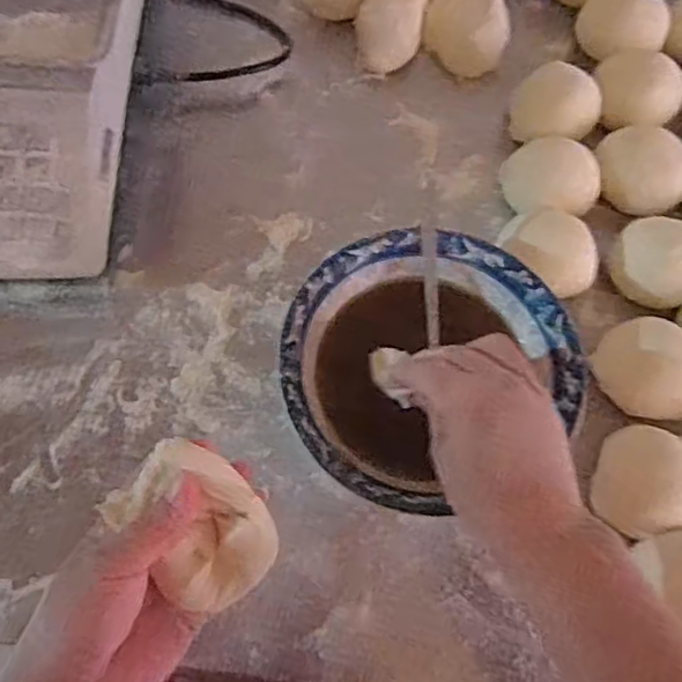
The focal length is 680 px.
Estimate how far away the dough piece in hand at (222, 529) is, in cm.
32.9
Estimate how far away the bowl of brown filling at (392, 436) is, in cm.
42.2
